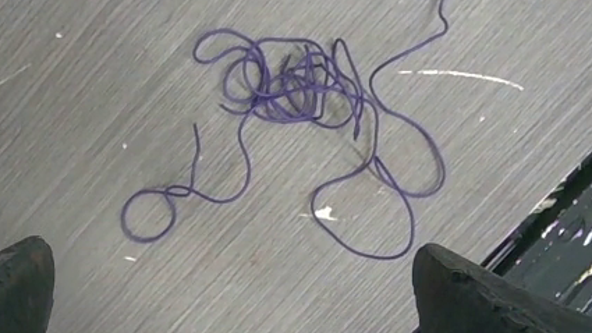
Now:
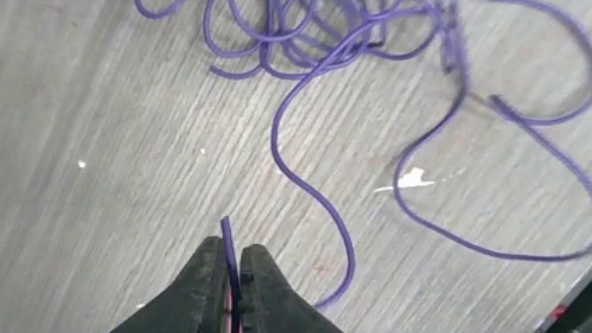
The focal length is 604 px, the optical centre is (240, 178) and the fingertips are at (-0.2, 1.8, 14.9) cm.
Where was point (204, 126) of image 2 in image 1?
[207, 141]
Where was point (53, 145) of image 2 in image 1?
[111, 129]
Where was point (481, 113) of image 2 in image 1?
[373, 180]
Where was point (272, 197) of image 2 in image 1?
[235, 201]
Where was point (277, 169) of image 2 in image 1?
[243, 182]
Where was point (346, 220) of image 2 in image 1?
[277, 231]
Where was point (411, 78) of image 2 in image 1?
[335, 146]
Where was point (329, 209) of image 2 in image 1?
[269, 219]
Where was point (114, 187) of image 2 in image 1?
[139, 166]
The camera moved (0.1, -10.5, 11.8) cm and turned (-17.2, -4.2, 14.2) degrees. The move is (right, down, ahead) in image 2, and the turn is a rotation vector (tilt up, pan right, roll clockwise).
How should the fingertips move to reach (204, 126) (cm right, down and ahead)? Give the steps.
Same point in image 1: (207, 141)
Lens distortion: small
Without the rotation = (207, 141) rotated by (17.2, 4.2, -14.2) degrees = (218, -44)
Disparity in y = -44 - 126 = -170 px
Pixels from centre = -44 - 178 = -222 px
Depth = (focal length × move down - pixels from centre × move ahead) / disparity = (604 × (-10.5) - (-222) × 11.8) / (-170) = (-6342 - (-2619.6)) / (-170) = -3722.4 / (-170) = 21.9 cm
Right of the camera = (x - centre x) × depth / focal length = (204 - 240) × 21.9 / 604 = -1.3 cm
Down from the camera = (y - centre y) × depth / focal length = (126 - 178) × 21.9 / 604 = -1.9 cm
From the fingertips = (right, down, depth) - fingertips = (-1.3, -1.9, 21.9) - (-0.2, 1.8, 14.9) = (-1.1, -3.7, 7.0) cm
Between the fingers? no
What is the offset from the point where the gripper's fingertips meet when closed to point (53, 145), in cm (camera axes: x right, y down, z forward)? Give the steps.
Same point in image 1: (111, 129)
Lens distortion: small
Without the rotation = (111, 129) rotated by (17.2, 4.2, -14.2) degrees = (118, -29)
Disparity in y = -29 - 145 = -174 px
Pixels from centre = -29 - 178 = -207 px
Depth = (focal length × move down - pixels from centre × move ahead) / disparity = (604 × (-10.5) - (-207) × 11.8) / (-174) = (-6342 - (-2442.6)) / (-174) = -3899.4 / (-174) = 22.4 cm
Right of the camera = (x - centre x) × depth / focal length = (53 - 240) × 22.4 / 604 = -6.9 cm
Down from the camera = (y - centre y) × depth / focal length = (145 - 178) × 22.4 / 604 = -1.2 cm
From the fingertips = (right, down, depth) - fingertips = (-6.9, -1.2, 22.4) - (-0.2, 1.8, 14.9) = (-6.7, -3.0, 7.5) cm
Between the fingers? no
